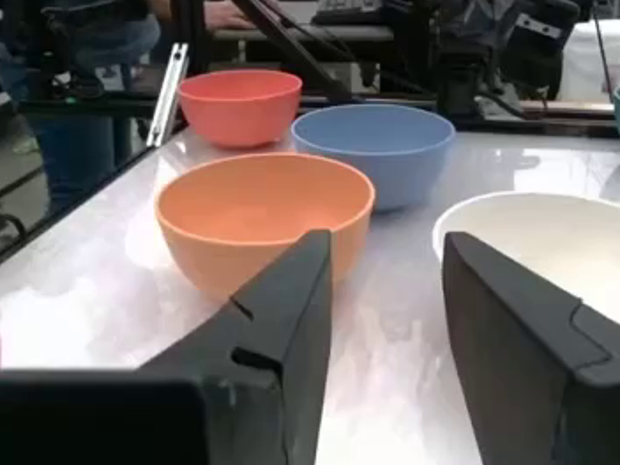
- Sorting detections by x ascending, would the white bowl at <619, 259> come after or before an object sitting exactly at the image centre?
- after
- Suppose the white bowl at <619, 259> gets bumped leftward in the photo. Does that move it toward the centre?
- yes
